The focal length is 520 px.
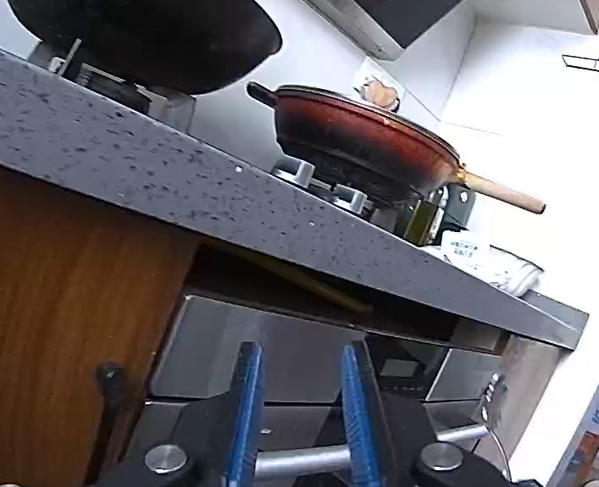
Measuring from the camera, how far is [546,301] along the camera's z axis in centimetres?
110.4

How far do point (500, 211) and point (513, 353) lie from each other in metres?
0.55

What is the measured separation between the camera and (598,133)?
1105 mm

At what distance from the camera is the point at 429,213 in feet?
3.60

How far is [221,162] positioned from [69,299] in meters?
0.11

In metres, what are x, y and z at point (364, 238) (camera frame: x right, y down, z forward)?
(0.046, -0.004, 0.366)

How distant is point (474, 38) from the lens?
1.41 meters

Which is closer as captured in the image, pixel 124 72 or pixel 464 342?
pixel 124 72

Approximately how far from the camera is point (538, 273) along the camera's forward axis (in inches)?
42.09

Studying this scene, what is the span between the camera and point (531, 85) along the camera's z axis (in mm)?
1252

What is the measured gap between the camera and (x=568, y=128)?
1.17 meters

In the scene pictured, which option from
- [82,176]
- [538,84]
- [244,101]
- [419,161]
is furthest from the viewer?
[538,84]

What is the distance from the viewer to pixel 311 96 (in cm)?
73.8

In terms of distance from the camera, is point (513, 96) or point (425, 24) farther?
point (513, 96)

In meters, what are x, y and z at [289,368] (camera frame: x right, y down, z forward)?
(-0.008, 0.098, 0.402)

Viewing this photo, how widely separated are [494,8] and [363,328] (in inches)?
48.54

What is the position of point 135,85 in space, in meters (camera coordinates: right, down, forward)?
(-0.179, -0.172, 0.531)

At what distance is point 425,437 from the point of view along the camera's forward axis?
92 millimetres

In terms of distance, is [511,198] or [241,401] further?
[511,198]

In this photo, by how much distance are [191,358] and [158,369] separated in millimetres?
24

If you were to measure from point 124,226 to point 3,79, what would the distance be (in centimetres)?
11.1

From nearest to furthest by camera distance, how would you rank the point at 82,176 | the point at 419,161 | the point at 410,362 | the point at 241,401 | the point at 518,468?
the point at 241,401, the point at 82,176, the point at 410,362, the point at 419,161, the point at 518,468

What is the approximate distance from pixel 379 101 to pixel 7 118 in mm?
727
